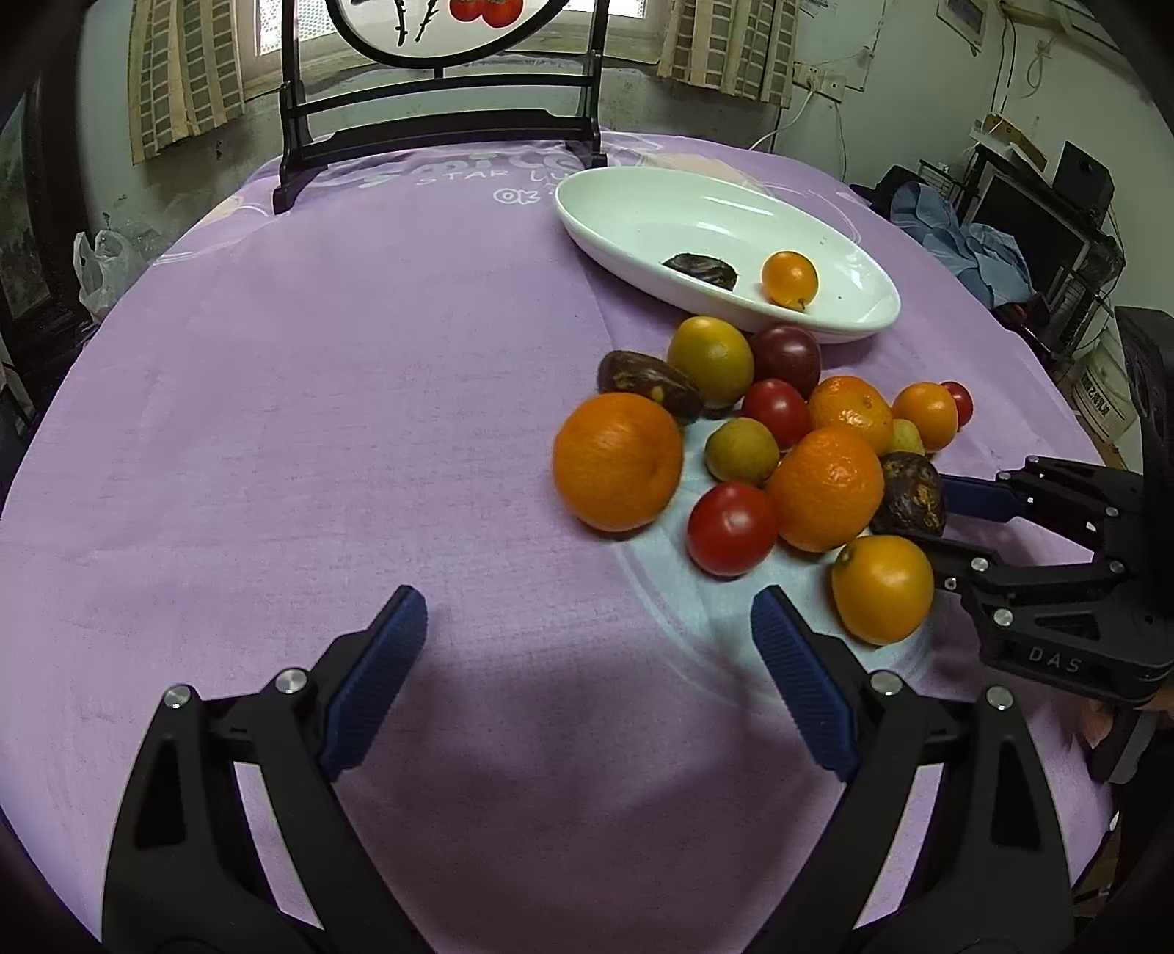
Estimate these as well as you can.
- Can you estimate how wide the small orange fruit @ <617, 459> actually is? No need to be exact.
- Approximately 39 mm.
- What's the distance from my viewpoint to the dark brown fruit @ <633, 372>? No need to be exact.
- Approximately 158 mm.
- Quick one: depth of the white plate? No need to be exact.
- Approximately 308 mm.
- distance the dark brown fruit @ <633, 372> and the small orange fruit @ <617, 459>
No need to be exact.
- Approximately 45 mm.
- What depth would a depth sensor at the camera report for the small orange fruit @ <617, 459>? No need to be exact.
- Approximately 126 mm.
